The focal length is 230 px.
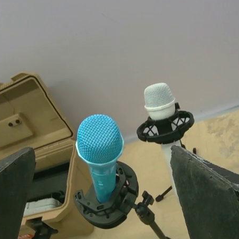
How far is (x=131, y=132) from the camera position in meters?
0.851

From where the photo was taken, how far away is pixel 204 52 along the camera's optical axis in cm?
66.3

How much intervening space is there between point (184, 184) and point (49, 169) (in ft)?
2.235

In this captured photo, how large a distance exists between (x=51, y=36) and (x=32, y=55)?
8.5 centimetres

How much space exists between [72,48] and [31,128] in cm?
28.4

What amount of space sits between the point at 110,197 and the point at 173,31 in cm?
47.7

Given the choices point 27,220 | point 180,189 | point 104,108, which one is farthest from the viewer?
point 104,108

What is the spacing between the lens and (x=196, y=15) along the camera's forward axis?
598 mm

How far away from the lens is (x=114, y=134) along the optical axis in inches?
8.51

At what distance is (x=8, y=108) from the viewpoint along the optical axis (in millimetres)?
674

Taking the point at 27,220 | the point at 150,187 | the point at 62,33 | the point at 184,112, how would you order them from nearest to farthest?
the point at 184,112, the point at 27,220, the point at 62,33, the point at 150,187

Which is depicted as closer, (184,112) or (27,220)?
(184,112)

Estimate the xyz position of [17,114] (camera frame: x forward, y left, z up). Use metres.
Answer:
(0.679, 0.313, 0.016)

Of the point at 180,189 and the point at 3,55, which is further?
the point at 3,55

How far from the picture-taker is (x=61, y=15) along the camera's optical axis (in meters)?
0.581

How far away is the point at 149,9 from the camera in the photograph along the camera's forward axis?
0.582 m

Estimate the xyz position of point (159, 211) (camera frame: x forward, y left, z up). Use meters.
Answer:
(0.612, -0.106, -0.246)

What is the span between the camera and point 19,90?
2.074 ft

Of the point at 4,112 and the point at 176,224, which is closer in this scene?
the point at 176,224

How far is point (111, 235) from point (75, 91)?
0.437 meters

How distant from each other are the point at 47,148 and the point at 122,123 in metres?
0.270

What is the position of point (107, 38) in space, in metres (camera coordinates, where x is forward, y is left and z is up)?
(0.623, 0.032, 0.220)

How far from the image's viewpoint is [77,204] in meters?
0.351
